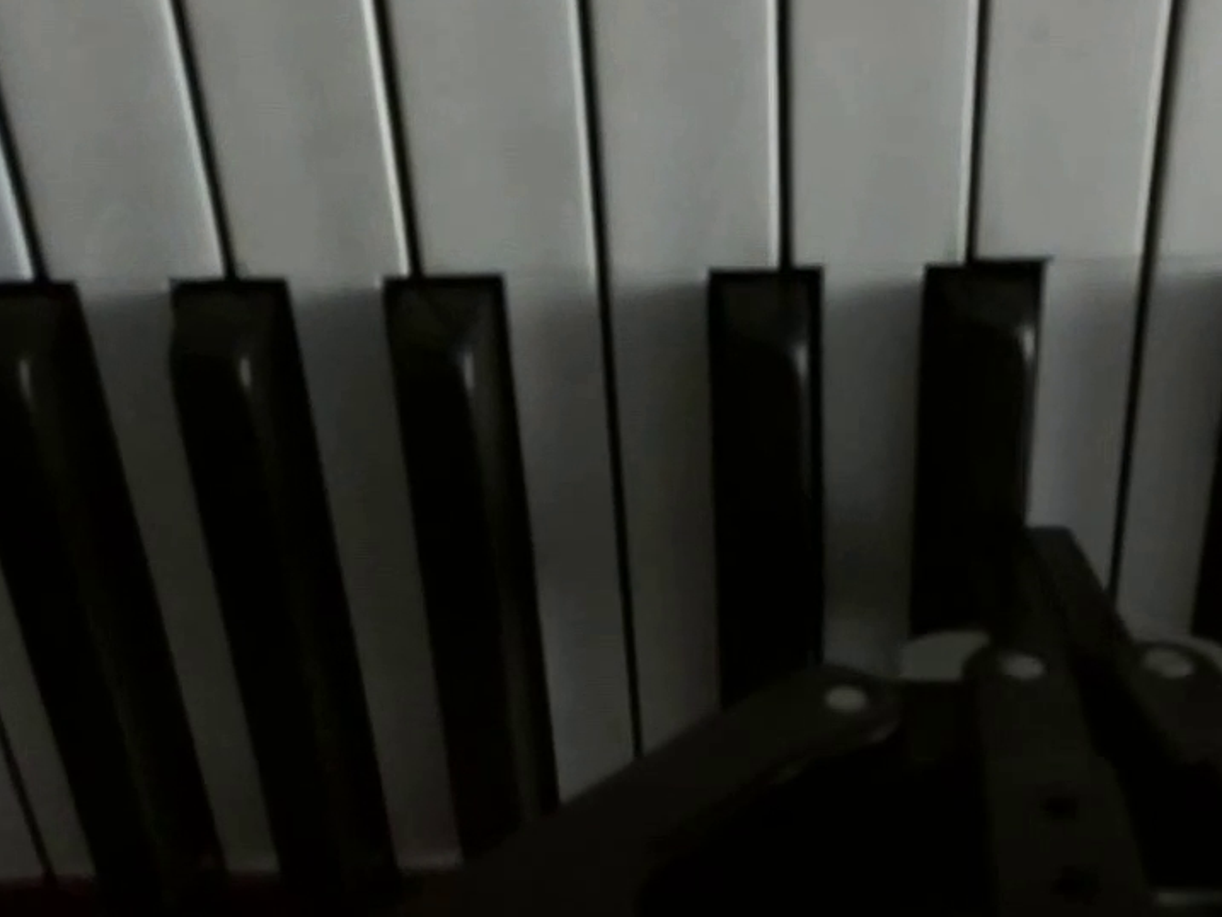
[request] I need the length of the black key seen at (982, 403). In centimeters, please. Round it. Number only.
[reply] 5
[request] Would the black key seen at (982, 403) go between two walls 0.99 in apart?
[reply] yes
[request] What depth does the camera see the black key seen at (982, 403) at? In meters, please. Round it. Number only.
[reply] 0.16
